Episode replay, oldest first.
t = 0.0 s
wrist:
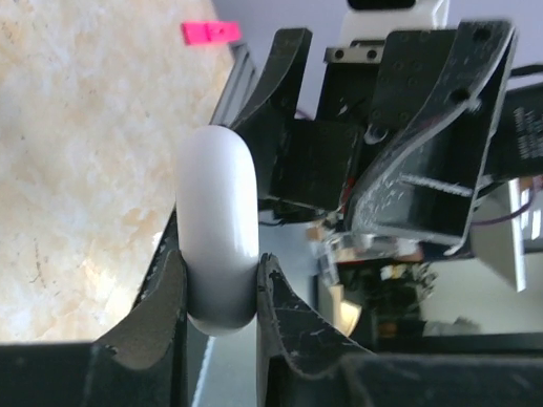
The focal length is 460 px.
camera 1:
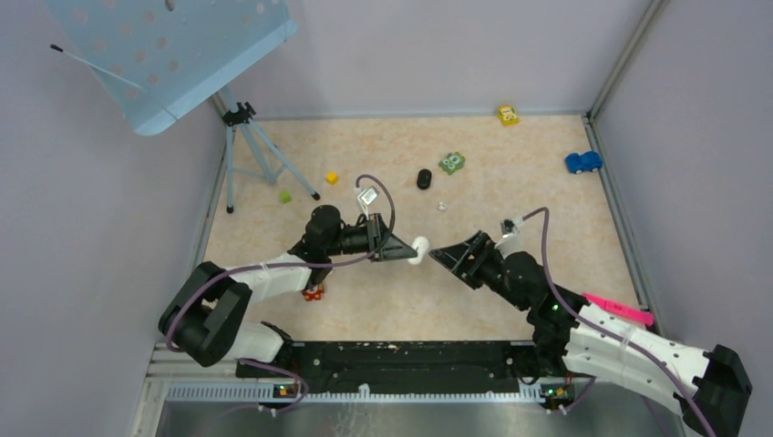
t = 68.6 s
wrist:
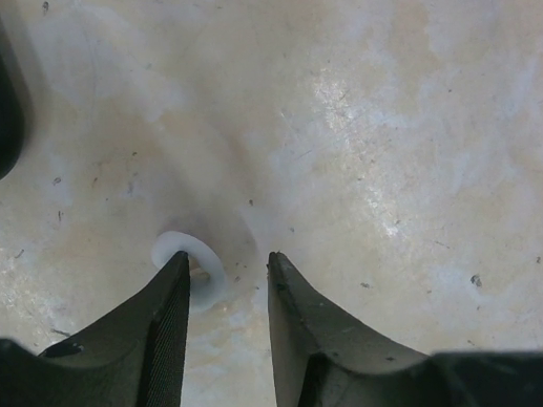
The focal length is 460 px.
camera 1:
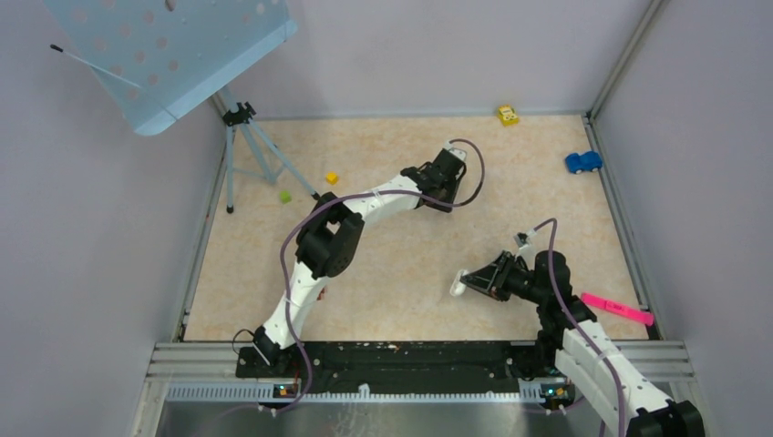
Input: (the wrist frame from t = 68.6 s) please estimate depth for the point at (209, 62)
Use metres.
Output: approximately 0.147 meters
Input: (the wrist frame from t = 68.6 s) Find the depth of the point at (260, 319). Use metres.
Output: approximately 0.170 meters
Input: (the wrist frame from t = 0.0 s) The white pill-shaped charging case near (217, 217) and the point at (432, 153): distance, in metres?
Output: approximately 0.117 meters
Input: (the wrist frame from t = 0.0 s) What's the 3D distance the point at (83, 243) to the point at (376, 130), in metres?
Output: approximately 0.211 meters
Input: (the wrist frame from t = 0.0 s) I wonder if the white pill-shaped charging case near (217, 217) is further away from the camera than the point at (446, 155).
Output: no
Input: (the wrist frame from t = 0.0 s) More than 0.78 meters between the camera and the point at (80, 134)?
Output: no
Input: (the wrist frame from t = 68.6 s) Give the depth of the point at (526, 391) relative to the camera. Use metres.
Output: approximately 0.034 meters
